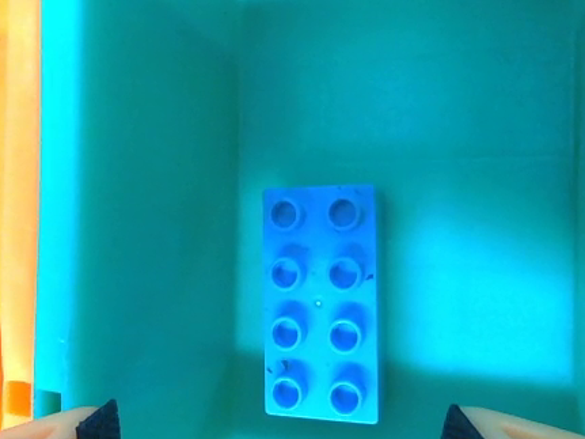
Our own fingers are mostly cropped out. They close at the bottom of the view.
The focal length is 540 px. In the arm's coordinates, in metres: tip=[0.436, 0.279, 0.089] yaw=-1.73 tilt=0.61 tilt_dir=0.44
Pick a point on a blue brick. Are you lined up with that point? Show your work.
Blue brick: pixel (321, 303)
Where the gripper would land, going straight down: (346, 374)
Offset right in the picture ≈ -0.007 m
Offset up in the picture ≈ 0.018 m
Picture right, in the arm's axes = (cos(yaw), sin(yaw)) = (cos(-1.73), sin(-1.73)) = (-0.159, -0.987)
Picture up, in the arm's axes = (-sin(yaw), cos(yaw)) = (0.987, -0.159)
Move = offset right · picture right + offset up · picture up = -0.007 · (-0.159, -0.987) + 0.018 · (0.987, -0.159) = (0.019, 0.004) m
Target = tip + move = (0.436, 0.279) + (0.019, 0.004) = (0.455, 0.283) m
Length of the move = √(0.019² + 0.004²) = 0.019 m
Lined up (within 0.02 m)? 0.019 < 0.02, so yes
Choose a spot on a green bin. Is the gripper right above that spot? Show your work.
Green bin: pixel (140, 171)
Where the gripper would land, going straight down: (346, 374)
Offset right in the picture ≈ -0.042 m
Offset up in the picture ≈ 0.051 m
Picture right, in the arm's axes = (cos(yaw), sin(yaw)) = (cos(-1.73), sin(-1.73)) = (-0.159, -0.987)
Picture up, in the arm's axes = (-sin(yaw), cos(yaw)) = (0.987, -0.159)
Move = offset right · picture right + offset up · picture up = -0.042 · (-0.159, -0.987) + 0.051 · (0.987, -0.159) = (0.057, 0.033) m
Target = tip + move = (0.436, 0.279) + (0.057, 0.033) = (0.493, 0.312) m
Length of the move = √(0.057² + 0.033²) = 0.066 m
Lined up (within 0.02 m)? 0.066 ≥ 0.02, so no
